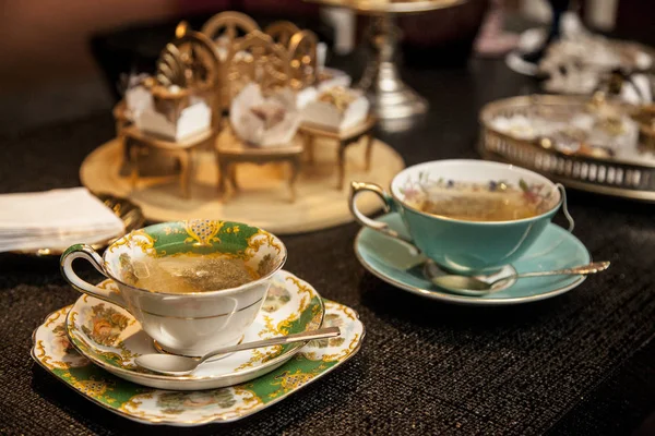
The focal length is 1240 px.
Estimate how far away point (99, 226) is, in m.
0.804
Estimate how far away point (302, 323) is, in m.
0.684
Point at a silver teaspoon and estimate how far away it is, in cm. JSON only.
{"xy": [193, 362], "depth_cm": 64.3}
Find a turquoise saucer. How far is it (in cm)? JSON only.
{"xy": [514, 293], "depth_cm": 74.6}
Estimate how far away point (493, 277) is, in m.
0.764
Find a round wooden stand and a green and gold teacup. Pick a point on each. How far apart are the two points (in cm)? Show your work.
Round wooden stand: pixel (252, 191), depth ~ 94.8 cm
Green and gold teacup: pixel (186, 307), depth ~ 62.8 cm
Difference across the image ~ 6.8 cm
Depth difference = 94.8 - 62.8 = 32.0 cm
Straight-line distance = sqrt(difference across the image**2 + depth difference**2) = sqrt(6.8**2 + 32.0**2) = 32.7 cm
